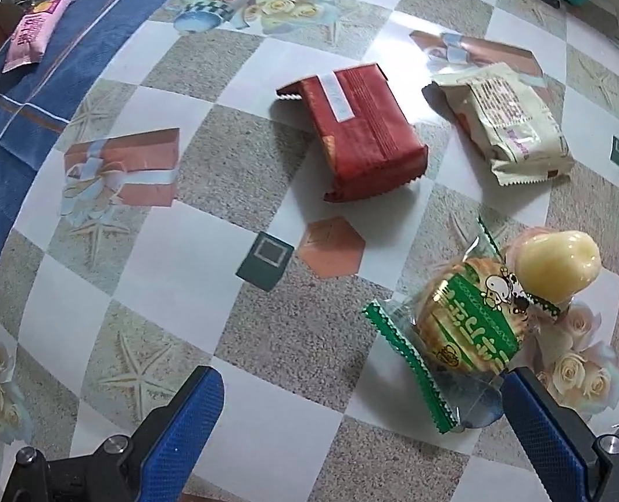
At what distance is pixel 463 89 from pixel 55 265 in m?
0.256

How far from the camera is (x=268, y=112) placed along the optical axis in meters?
0.189

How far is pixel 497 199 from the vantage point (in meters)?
0.168

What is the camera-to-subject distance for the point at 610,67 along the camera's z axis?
0.621 feet

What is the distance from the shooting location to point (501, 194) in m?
0.169

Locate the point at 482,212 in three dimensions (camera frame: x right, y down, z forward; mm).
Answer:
(88, -21, 167)

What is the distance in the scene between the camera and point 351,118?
15.5 centimetres

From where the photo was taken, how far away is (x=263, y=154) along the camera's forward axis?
0.183 meters

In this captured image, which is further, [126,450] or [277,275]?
[277,275]

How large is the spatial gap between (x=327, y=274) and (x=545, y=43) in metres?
0.243

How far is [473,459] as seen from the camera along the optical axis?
13.7 centimetres

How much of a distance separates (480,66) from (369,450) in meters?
0.233

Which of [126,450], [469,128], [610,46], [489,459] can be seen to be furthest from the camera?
[610,46]

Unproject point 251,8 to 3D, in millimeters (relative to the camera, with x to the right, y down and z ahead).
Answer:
(-48, -177, 215)

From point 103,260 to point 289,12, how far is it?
7.87 inches

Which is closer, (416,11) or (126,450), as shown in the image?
(126,450)

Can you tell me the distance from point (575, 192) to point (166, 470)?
0.762ft

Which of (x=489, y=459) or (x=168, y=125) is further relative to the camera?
(x=168, y=125)

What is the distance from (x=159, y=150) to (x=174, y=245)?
6.0 centimetres

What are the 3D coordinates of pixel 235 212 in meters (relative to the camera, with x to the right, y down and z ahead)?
(-0.037, -0.019, 0.176)

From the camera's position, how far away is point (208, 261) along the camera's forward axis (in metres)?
0.170

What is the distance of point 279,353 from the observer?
15.8 centimetres

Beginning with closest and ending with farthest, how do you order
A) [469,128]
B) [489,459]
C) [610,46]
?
[489,459] → [469,128] → [610,46]
